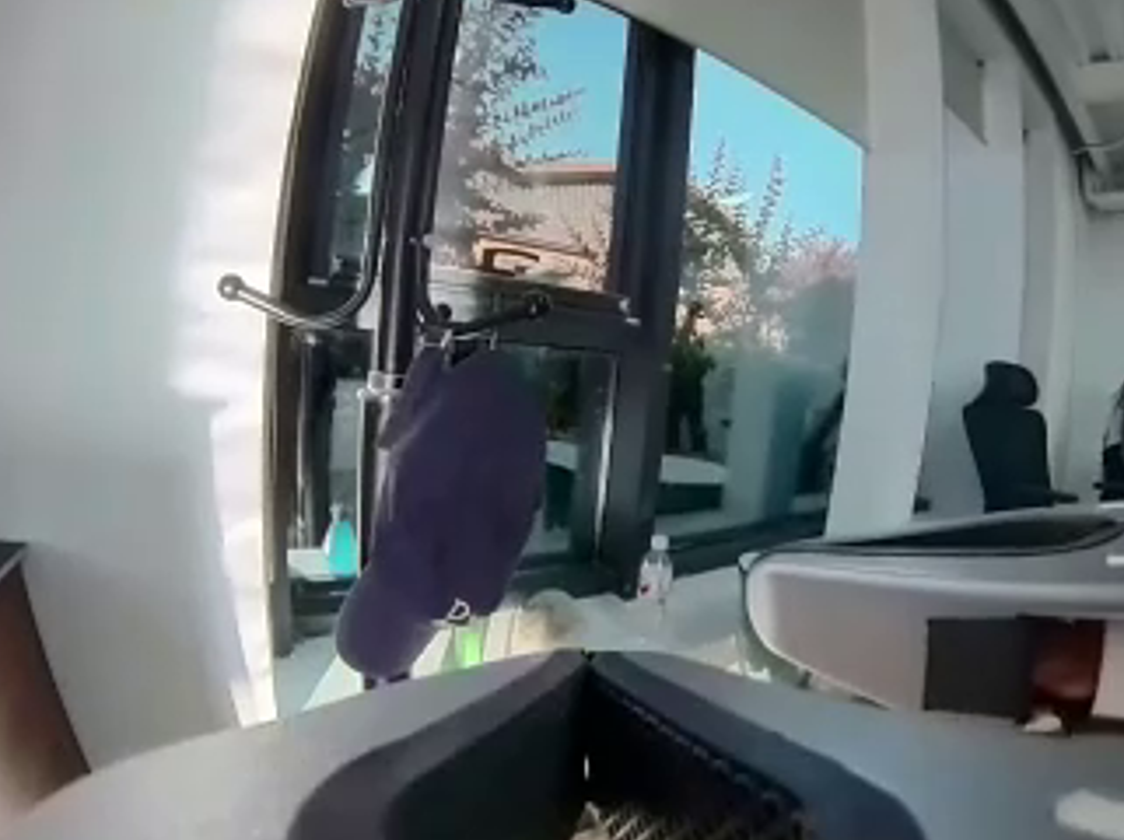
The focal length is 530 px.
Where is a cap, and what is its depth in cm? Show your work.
Pixel: (446, 512)
Endpoints: (376, 502), (526, 537)
Span in the image = √((526 - 376)² + (537 - 502)²) = 154 px
Physical span ≈ 10.4 cm
Distance = focal length · physical span / span in the image = 530 · 10.4 / 154 = 35.8 cm
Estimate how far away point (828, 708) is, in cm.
7.5
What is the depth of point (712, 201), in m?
1.29
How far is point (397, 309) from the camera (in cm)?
39.2
